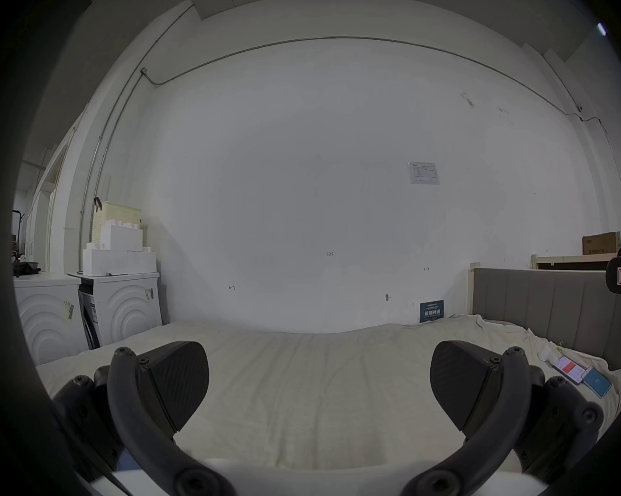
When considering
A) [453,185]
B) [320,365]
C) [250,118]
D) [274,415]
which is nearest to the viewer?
[274,415]

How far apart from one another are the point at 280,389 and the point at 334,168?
1.192 m

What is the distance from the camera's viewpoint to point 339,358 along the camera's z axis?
744mm

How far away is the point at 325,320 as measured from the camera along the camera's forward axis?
45.25 inches

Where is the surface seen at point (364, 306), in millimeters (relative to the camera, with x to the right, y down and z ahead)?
(320, 351, 1132)

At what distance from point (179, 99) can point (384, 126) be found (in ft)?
6.663

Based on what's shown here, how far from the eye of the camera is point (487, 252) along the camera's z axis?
1047 mm

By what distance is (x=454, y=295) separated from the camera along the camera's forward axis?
3.500 ft

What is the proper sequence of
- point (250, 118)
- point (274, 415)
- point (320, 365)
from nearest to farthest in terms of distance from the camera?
1. point (274, 415)
2. point (320, 365)
3. point (250, 118)

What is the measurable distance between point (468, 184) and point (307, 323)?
1.464 m

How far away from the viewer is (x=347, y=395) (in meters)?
0.489

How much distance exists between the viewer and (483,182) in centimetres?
107.3

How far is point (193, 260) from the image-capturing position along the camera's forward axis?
1275 mm

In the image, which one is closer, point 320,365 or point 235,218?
point 320,365

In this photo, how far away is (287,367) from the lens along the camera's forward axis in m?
0.686

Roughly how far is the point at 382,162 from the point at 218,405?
1.455 meters

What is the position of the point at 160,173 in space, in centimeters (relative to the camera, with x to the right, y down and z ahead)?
(-132.2, -63.8, 136.2)

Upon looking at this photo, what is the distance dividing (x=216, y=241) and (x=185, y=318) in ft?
2.110

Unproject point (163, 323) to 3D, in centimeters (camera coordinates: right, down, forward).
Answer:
(-119.1, 61.7, 127.9)

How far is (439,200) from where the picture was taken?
3.658 ft

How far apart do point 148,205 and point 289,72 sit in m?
1.675

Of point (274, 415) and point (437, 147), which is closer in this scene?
point (274, 415)

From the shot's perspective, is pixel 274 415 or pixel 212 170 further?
pixel 212 170
